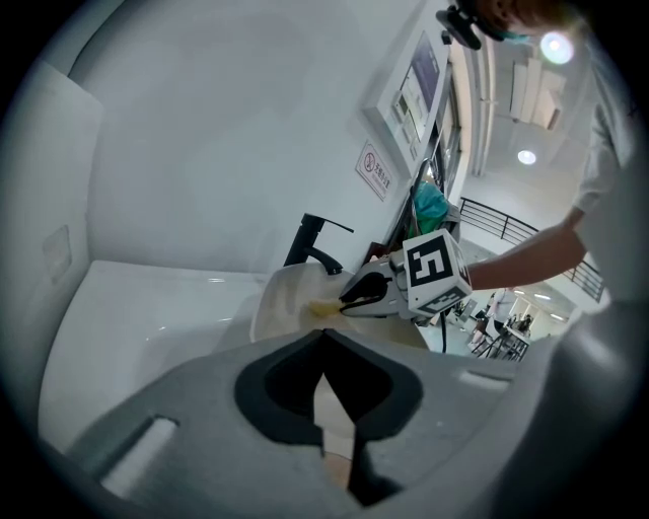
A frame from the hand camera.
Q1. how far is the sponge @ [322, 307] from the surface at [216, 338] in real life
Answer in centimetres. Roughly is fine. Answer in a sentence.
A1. The estimated distance from the sponge @ [322, 307] to the surface at [216, 338] is 19 centimetres.

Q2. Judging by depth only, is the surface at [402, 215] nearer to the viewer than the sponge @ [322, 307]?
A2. no

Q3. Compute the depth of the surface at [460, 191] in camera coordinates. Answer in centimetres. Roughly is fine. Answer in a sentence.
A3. In this image, the depth of the surface at [460, 191] is roughly 350 centimetres.

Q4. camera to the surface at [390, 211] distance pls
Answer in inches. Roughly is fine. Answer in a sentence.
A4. The range from the camera to the surface at [390, 211] is 27 inches.

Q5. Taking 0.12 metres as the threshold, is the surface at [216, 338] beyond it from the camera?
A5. yes

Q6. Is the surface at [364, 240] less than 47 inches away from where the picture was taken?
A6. yes

